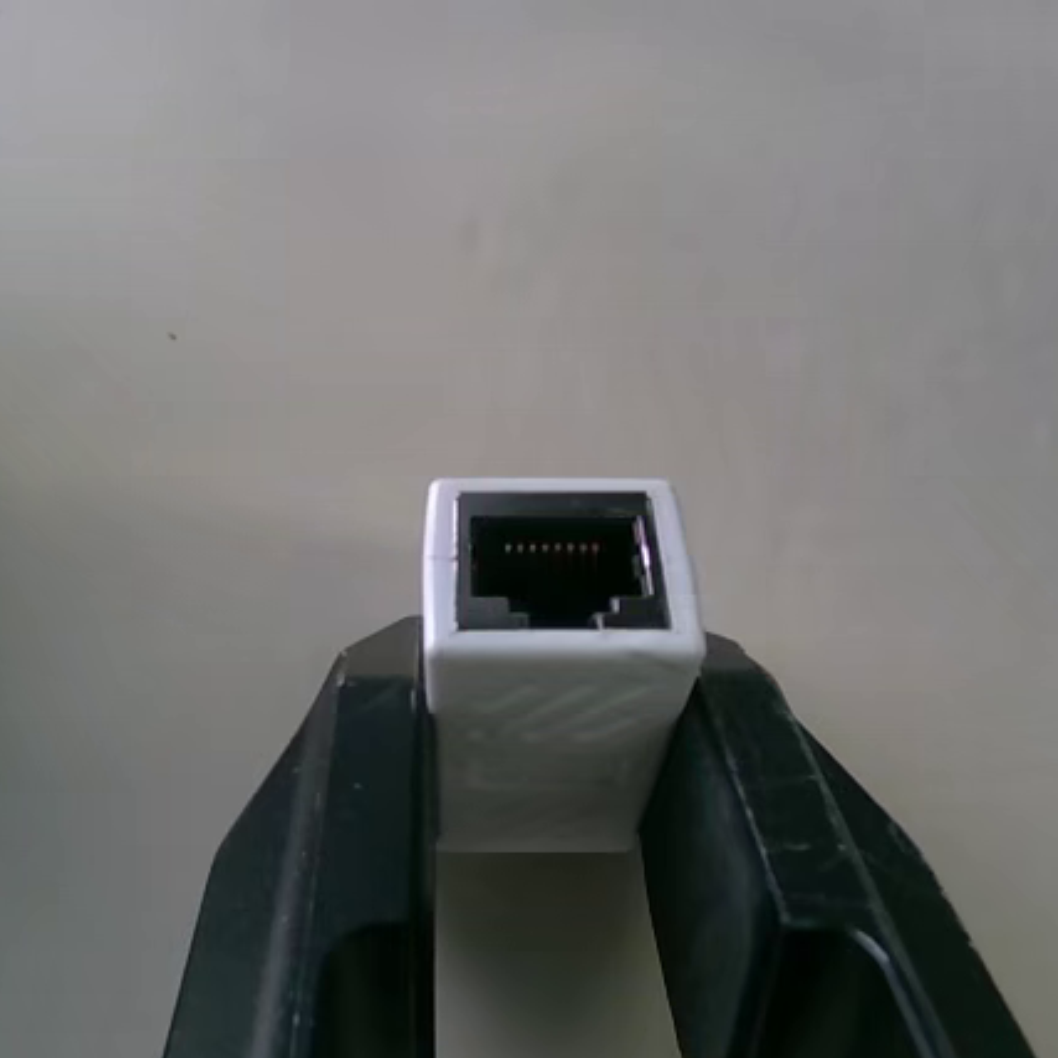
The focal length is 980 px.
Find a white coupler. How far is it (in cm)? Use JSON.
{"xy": [558, 650], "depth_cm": 7.3}
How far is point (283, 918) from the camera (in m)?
0.062
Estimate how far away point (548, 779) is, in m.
0.083
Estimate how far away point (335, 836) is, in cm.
6.5
